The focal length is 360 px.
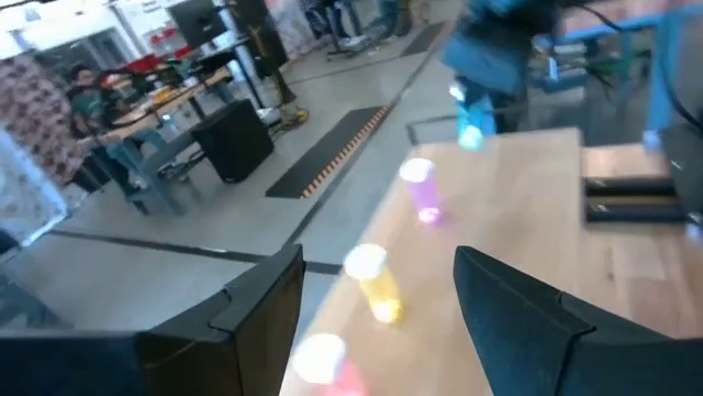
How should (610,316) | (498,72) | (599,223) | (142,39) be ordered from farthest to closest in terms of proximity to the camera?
(142,39)
(599,223)
(498,72)
(610,316)

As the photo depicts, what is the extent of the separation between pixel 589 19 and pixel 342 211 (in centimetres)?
157.6

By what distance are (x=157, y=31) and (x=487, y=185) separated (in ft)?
16.515

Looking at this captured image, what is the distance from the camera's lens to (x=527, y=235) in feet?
0.973

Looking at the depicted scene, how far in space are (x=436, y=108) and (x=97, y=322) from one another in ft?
9.648

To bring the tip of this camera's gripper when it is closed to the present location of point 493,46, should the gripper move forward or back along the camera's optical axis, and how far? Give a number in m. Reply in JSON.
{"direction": "forward", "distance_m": 0.114}

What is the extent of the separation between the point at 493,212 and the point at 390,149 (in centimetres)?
246.9

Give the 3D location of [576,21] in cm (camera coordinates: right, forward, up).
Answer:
(76.4, 120.7, 61.5)

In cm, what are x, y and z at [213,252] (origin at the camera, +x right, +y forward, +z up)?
(-96.8, 245.2, -35.7)

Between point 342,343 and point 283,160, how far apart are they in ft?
10.598

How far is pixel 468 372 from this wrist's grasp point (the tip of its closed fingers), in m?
0.158

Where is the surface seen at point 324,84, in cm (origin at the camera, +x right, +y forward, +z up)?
(-40.4, 493.7, 161.6)

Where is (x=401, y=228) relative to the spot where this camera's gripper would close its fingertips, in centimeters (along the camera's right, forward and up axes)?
(3.8, 25.3, -0.9)

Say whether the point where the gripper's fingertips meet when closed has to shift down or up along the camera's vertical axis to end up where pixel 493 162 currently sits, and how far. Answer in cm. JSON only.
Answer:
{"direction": "up", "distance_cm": 6.2}

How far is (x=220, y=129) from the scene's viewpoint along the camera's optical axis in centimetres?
310.4

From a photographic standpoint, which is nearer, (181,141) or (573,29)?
(573,29)

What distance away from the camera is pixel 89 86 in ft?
10.225

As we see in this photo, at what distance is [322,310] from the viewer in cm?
31.1

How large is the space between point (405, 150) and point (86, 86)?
2.881 m

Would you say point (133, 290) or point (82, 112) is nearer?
point (133, 290)

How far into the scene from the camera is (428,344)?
248 millimetres

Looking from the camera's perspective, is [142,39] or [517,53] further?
[142,39]

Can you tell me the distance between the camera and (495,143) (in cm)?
42.2

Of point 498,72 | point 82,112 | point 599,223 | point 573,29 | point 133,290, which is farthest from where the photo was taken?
point 82,112

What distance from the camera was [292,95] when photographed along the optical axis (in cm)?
483.6

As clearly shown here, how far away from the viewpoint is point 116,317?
87.59 inches

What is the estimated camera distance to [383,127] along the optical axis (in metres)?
3.131
